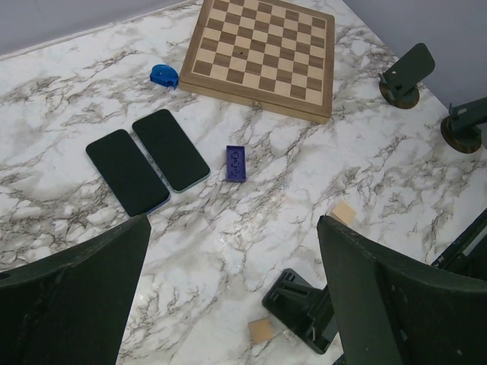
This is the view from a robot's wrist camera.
- How far is the phone located at <116, 155> from the end of the gripper fingers? Answer in a sentence.
- The Euclidean distance from the gripper fingertips to the phone located at <116, 155> is 38.3 centimetres.
